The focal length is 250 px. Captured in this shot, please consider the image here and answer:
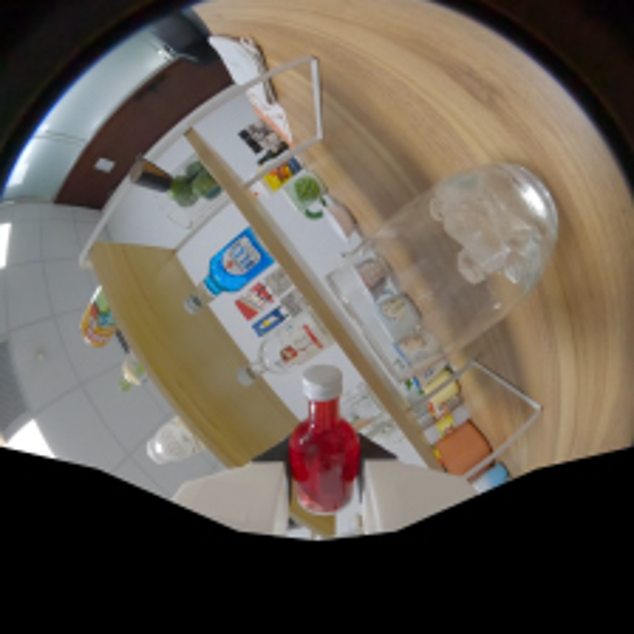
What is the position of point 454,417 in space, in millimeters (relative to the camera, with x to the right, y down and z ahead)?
(429, 309, 644)

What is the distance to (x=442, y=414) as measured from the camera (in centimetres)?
62.5

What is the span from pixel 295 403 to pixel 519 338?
217.9 centimetres

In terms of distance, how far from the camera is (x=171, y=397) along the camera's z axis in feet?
0.649

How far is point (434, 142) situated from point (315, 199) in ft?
1.596

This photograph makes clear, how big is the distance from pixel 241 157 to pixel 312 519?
245.9 centimetres

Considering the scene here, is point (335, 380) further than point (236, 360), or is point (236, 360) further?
point (236, 360)

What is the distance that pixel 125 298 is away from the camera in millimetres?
208

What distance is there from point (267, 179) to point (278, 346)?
20.92 inches

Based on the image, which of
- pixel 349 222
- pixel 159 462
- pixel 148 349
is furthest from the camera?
pixel 349 222

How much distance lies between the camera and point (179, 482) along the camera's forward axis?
4.325 feet

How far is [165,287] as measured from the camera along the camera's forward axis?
293 millimetres

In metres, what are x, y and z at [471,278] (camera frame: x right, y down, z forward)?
(0.057, -0.015, 0.078)

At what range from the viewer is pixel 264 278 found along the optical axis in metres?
2.015

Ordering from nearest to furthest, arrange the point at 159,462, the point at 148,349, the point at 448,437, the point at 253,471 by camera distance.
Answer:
1. the point at 253,471
2. the point at 148,349
3. the point at 159,462
4. the point at 448,437

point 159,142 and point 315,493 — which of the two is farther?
point 159,142

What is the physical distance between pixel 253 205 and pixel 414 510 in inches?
7.89

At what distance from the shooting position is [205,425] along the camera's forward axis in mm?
214

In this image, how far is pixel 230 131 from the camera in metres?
1.785

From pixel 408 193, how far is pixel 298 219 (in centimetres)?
182.0

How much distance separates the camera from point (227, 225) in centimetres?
195.2

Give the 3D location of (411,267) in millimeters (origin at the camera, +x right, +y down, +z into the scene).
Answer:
(33, -18, 82)
